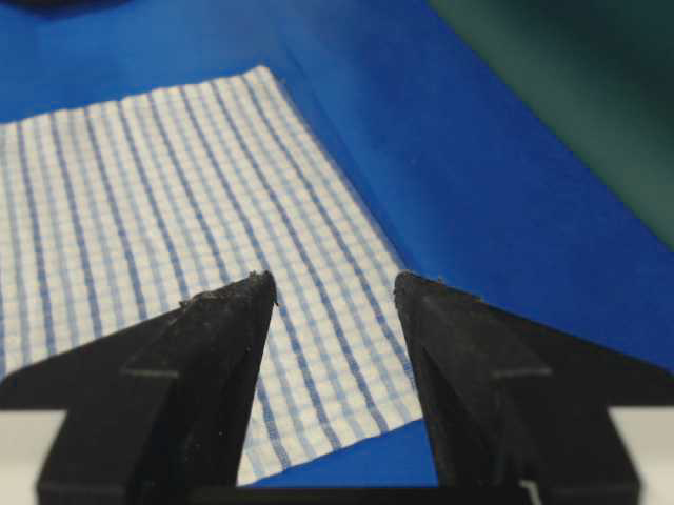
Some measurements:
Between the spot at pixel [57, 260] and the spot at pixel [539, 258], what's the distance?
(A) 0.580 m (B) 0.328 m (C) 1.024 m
B
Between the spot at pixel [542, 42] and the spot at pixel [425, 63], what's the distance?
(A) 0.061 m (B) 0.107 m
B
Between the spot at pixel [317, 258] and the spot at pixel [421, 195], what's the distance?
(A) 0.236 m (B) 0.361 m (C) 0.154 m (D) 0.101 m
D
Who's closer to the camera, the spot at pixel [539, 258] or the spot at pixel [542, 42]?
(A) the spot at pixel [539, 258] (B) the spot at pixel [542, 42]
A
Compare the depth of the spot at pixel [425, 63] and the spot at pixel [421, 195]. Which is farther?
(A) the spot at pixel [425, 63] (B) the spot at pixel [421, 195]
A
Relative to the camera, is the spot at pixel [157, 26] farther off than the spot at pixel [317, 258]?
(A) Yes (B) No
A
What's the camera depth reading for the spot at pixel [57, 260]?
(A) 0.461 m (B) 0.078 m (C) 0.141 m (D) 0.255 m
A
